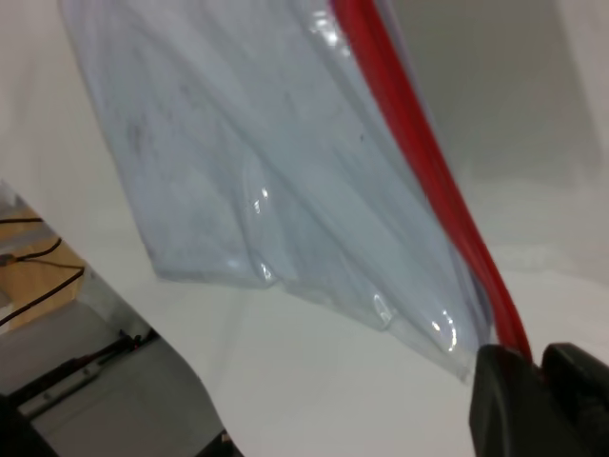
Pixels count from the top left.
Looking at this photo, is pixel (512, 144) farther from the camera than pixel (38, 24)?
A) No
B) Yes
A
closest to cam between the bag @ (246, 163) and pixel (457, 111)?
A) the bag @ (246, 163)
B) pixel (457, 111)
B
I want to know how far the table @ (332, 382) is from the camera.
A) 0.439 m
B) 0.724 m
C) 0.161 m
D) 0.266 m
D
